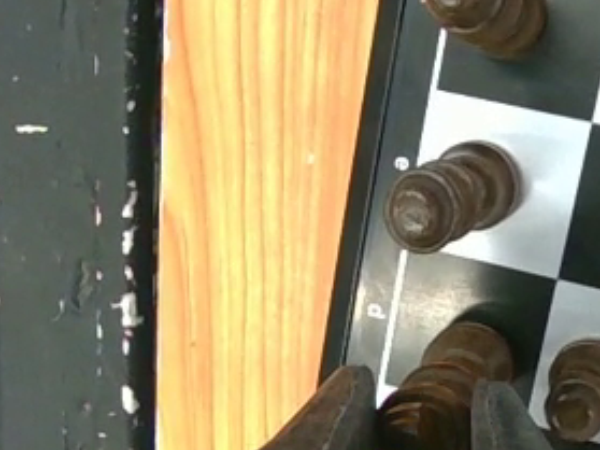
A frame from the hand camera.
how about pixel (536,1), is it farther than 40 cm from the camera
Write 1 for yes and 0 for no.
0
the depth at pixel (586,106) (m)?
Approximately 0.172 m.
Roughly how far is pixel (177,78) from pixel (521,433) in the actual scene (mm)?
It's about 142 mm.
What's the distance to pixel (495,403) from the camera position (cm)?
The depth is 12.1 cm.
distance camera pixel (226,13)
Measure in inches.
Depth: 8.6 in.
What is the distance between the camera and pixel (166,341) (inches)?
9.4 in.
